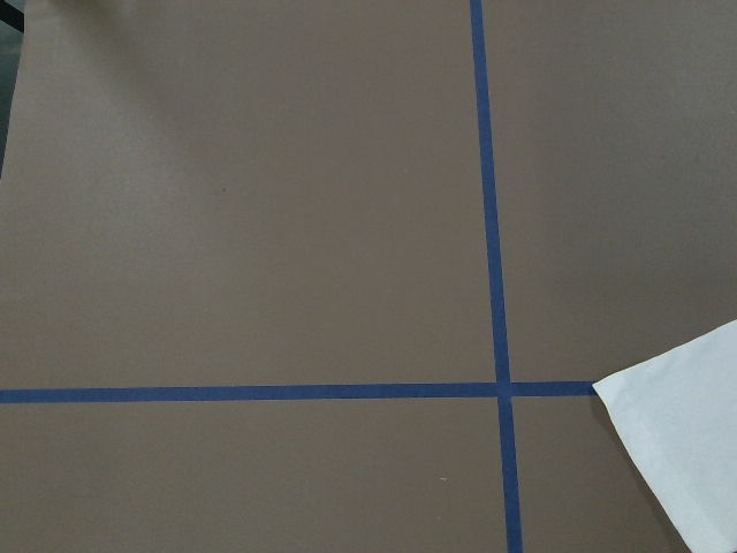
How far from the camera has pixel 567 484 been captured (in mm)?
362

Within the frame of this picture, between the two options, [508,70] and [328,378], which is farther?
[508,70]

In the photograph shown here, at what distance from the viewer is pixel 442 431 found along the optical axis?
14.72 inches

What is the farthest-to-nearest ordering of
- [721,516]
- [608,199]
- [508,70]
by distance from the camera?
[508,70] > [608,199] > [721,516]

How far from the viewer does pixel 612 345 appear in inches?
15.07

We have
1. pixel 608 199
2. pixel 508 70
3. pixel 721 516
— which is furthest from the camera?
pixel 508 70

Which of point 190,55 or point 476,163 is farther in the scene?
point 190,55

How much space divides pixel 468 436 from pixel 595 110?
0.27 meters

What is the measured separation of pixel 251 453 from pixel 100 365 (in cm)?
13.1

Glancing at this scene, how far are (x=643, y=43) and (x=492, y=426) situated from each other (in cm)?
33.5

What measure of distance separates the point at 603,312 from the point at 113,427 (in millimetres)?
363

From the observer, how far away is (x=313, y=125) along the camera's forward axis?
435 millimetres

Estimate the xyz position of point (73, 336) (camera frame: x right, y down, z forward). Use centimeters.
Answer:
(-22.2, 4.3, 40.2)

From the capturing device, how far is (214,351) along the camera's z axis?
1.293ft

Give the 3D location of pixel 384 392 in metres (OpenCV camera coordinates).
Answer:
(0.011, 0.080, 0.382)

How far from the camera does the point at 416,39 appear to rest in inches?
17.68

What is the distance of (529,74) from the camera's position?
0.44 metres

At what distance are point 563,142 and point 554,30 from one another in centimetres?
10.2

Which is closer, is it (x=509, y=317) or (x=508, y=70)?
(x=509, y=317)

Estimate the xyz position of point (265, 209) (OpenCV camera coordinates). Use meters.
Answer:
(-0.081, -0.055, 0.419)

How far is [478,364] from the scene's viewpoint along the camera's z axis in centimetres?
38.4

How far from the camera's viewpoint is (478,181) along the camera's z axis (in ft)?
1.37

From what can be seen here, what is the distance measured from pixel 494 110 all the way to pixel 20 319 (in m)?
0.40
